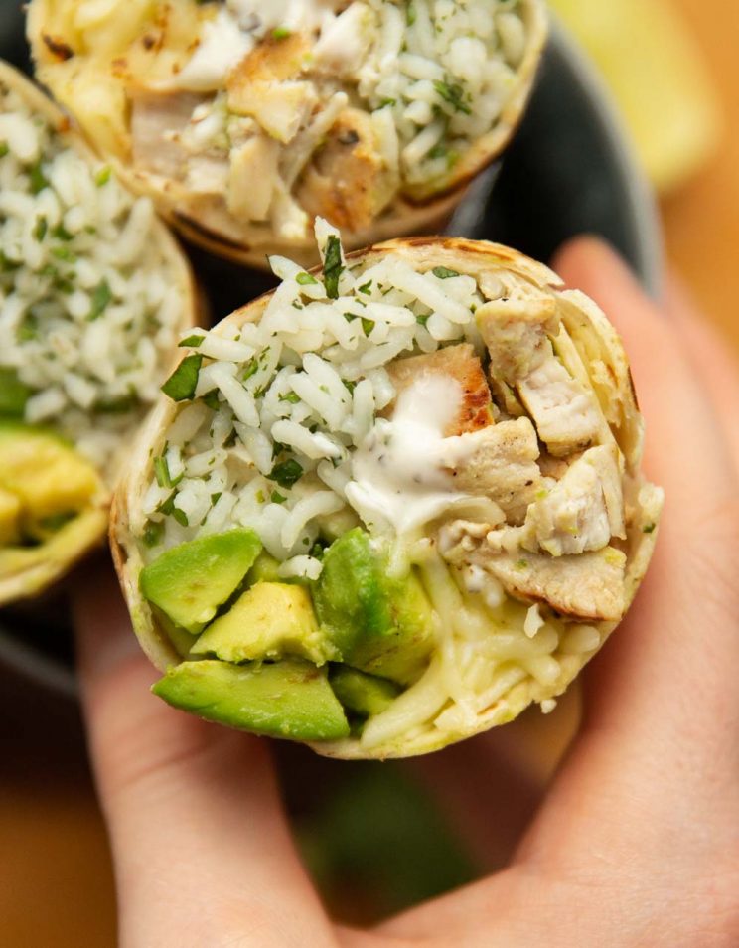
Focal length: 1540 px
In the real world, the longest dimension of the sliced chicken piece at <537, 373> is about 22 mm.
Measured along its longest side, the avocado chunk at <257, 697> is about 24 mm.
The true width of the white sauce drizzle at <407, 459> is 15 mm.
